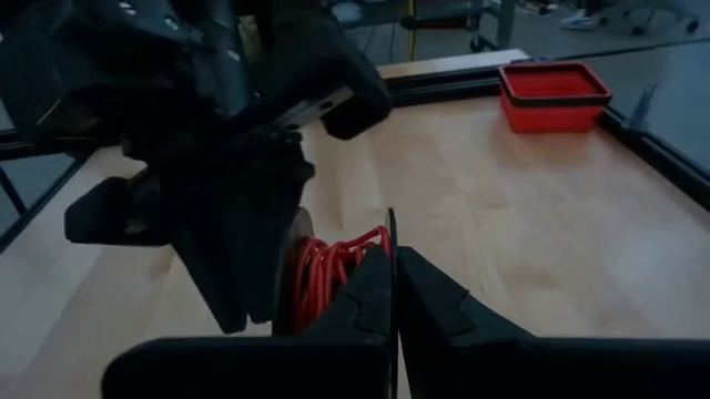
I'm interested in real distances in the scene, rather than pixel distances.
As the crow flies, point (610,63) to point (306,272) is 302 centimetres.
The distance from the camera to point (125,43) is 13 centimetres.
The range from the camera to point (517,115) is 44 centimetres.
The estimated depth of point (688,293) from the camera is 27 centimetres.
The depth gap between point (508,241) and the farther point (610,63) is 207 centimetres.
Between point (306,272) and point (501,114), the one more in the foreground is point (306,272).
